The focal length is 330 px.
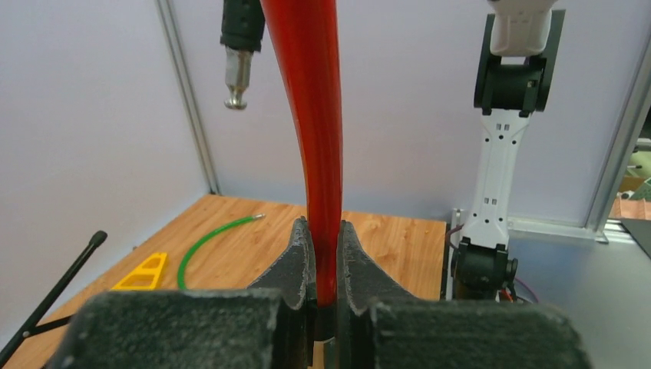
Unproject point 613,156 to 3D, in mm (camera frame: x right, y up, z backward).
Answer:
(558, 62, -649)

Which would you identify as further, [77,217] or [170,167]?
[170,167]

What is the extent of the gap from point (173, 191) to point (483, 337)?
3.288 feet

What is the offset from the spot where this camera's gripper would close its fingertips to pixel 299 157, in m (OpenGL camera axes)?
(-0.086, 0.100, -0.769)

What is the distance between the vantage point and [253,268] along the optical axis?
0.706m

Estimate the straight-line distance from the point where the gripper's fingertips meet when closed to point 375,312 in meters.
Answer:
0.114

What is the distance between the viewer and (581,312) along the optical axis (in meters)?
0.544

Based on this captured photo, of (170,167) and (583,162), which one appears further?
(170,167)

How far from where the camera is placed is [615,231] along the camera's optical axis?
71.7cm

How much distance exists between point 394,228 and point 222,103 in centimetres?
57.5

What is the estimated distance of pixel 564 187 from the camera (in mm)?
716

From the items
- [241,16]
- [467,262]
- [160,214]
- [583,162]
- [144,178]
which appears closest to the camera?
[241,16]

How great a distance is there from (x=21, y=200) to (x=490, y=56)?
2.683 feet

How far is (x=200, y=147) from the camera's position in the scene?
0.994 meters

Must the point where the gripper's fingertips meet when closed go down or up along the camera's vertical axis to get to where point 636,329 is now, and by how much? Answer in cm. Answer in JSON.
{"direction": "down", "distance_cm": 20.2}

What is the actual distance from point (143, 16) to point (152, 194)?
1.418ft

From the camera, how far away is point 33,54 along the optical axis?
0.593 metres

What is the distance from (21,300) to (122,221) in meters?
0.230

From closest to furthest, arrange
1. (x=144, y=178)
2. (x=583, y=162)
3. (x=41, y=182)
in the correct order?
(x=41, y=182) → (x=583, y=162) → (x=144, y=178)

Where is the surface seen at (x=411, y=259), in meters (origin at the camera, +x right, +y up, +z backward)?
(0.168, -0.150, -0.694)

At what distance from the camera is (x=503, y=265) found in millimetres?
475

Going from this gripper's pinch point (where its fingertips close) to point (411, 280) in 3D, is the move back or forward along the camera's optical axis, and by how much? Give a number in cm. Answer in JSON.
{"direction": "forward", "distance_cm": 49.3}

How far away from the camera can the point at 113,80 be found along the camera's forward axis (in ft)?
2.402

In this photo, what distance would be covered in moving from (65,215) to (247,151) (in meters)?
0.452

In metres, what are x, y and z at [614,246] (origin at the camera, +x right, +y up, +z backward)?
(0.583, -0.120, -0.676)

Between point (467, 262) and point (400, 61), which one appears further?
point (400, 61)

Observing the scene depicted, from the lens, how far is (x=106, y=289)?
0.688 metres
